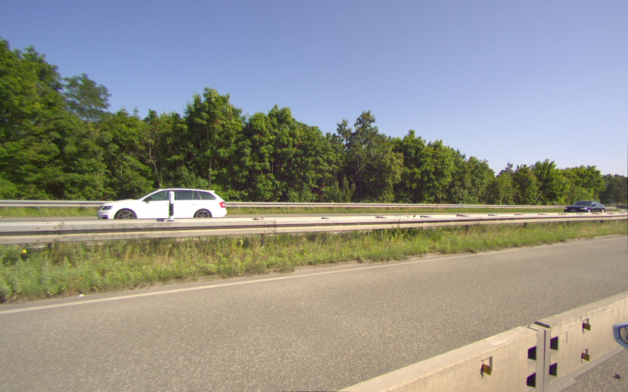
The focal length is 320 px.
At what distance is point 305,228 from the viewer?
8.01 metres

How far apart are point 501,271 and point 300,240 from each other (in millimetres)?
4265

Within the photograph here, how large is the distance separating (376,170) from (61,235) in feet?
98.4

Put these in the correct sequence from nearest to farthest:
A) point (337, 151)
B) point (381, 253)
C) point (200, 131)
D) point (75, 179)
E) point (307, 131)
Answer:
point (381, 253)
point (75, 179)
point (200, 131)
point (307, 131)
point (337, 151)

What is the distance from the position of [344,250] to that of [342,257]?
518 mm

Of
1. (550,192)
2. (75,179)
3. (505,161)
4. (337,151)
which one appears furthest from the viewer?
(505,161)

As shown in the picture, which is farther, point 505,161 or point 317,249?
point 505,161

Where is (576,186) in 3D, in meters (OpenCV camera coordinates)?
(53.29, -2.39, 65.90)

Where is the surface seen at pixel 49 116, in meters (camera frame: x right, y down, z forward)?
(-18.82, -5.56, 22.73)

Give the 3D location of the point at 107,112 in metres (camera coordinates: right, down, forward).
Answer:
(-17.00, -6.75, 26.20)

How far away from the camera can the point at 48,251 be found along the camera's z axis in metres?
5.74

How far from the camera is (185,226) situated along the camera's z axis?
6.57m

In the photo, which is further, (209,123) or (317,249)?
(209,123)

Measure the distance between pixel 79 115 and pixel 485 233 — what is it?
28.4m

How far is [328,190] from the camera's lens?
1219 inches

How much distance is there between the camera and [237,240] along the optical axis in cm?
659

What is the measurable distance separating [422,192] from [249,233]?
31585 mm

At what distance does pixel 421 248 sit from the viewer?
343 inches

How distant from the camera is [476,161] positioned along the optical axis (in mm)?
40125

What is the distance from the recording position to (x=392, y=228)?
34.3ft

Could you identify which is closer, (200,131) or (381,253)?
(381,253)

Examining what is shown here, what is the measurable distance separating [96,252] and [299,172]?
21975 mm

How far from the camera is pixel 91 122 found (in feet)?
68.5
